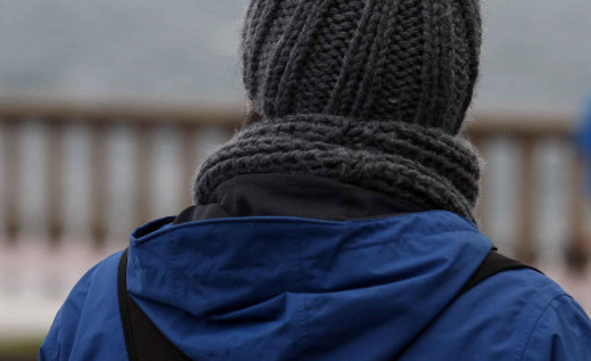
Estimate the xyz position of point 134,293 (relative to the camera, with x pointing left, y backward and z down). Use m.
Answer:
(0.20, -3.44, 0.14)

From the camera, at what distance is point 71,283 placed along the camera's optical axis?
21.6 meters

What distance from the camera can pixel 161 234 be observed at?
3400mm

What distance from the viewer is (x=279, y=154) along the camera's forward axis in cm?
335

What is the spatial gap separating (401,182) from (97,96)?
2071 centimetres

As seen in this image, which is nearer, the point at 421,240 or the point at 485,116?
the point at 421,240

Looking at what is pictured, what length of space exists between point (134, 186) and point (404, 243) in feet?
67.9

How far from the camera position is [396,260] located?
315 centimetres

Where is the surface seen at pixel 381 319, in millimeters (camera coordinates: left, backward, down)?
(-95, -3110, 153)

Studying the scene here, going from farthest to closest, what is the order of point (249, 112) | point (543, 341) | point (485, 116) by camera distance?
point (485, 116) → point (249, 112) → point (543, 341)

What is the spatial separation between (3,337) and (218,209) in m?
15.0

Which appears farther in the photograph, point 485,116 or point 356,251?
point 485,116

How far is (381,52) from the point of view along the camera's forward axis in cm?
332

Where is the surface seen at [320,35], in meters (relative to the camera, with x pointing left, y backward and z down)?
(-0.03, -3.40, -0.18)

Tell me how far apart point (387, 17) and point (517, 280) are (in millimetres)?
386

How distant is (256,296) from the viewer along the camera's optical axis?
3216mm

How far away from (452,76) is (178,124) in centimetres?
1970

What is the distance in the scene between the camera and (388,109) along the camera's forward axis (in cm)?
338

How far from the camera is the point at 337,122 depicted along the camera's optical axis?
11.0 ft

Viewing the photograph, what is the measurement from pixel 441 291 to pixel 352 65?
350 mm

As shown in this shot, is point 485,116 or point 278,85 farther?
point 485,116

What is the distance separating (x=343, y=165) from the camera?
129 inches

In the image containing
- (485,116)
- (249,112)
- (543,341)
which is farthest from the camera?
(485,116)
